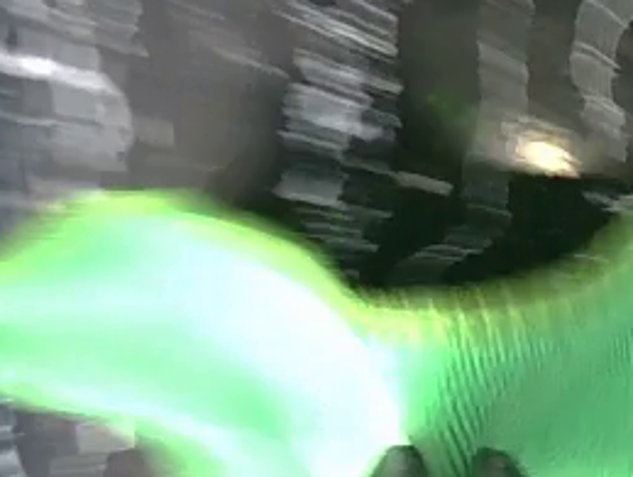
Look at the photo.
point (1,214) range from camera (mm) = 363
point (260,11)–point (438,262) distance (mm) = 90
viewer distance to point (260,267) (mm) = 206
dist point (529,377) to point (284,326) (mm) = 54
